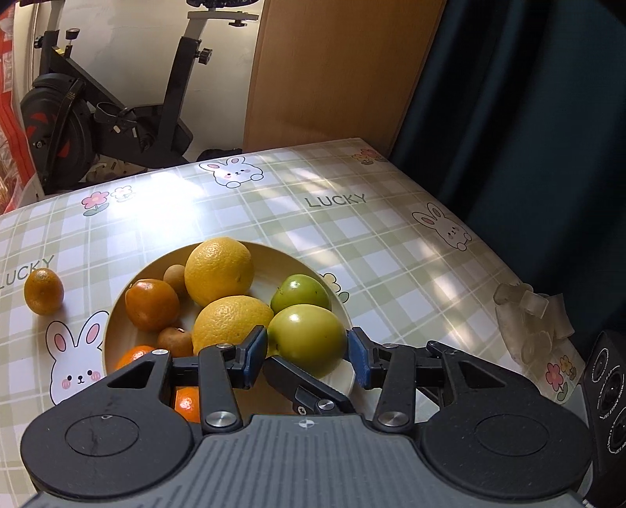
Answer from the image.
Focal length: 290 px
Q1. Relative to pixel 331,26, how far back does pixel 375,76 sit?
[A] 3 cm [B] 12 cm [C] 5 cm [D] 8 cm
A1. D

Q2. Please tell me the depth of pixel 149,179 as seen from the camera.
[A] 152 cm [B] 73 cm [C] 35 cm
A2. C

Q3. Identify the one closer to the camera: pixel 256,346 or pixel 202,109.
[A] pixel 256,346 [B] pixel 202,109
A3. A

Q4. I want to know how far pixel 289,28 is from the camera.
[A] 20 cm [B] 28 cm [C] 39 cm [D] 14 cm
A4. C

Q5. Report the depth value at pixel 438,220.
[A] 79 cm [B] 40 cm [C] 21 cm [D] 11 cm
A5. B

